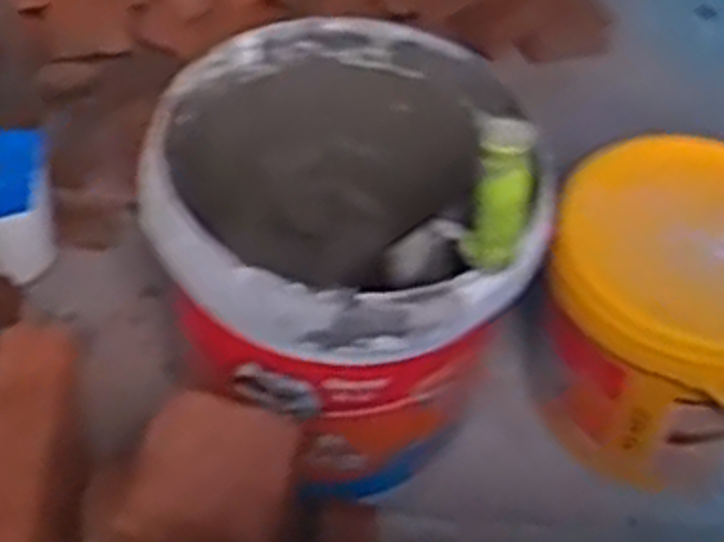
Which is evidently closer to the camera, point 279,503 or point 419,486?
point 279,503

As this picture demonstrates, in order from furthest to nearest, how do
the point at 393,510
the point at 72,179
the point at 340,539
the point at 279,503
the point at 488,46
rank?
the point at 488,46 → the point at 72,179 → the point at 393,510 → the point at 340,539 → the point at 279,503

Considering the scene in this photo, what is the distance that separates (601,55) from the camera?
155.6 cm

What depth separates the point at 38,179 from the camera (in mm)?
1170

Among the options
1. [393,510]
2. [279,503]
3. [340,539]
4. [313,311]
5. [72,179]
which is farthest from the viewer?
[72,179]

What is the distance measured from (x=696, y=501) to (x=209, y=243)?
57.4cm

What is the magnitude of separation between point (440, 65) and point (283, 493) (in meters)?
0.444

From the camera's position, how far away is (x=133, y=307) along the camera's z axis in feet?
4.033

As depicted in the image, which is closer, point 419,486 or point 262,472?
point 262,472

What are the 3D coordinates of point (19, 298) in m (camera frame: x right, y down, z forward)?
(-0.358, 0.029, 1.232)

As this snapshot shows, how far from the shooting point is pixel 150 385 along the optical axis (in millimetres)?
1170

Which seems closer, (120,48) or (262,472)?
(262,472)

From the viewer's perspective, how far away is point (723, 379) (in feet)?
3.277

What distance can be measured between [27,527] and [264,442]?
166 mm

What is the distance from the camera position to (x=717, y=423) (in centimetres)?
107.3

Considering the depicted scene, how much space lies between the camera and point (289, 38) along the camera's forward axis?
103.8cm

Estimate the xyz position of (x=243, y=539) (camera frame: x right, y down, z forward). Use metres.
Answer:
(-0.073, 0.164, 0.737)

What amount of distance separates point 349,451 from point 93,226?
0.441 meters

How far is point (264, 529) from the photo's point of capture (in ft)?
2.440

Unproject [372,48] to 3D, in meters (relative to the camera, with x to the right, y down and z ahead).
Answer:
(0.009, -0.196, 1.053)

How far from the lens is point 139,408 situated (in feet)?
3.783

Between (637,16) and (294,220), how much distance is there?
2.385 feet

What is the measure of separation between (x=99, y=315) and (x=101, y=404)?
108 mm
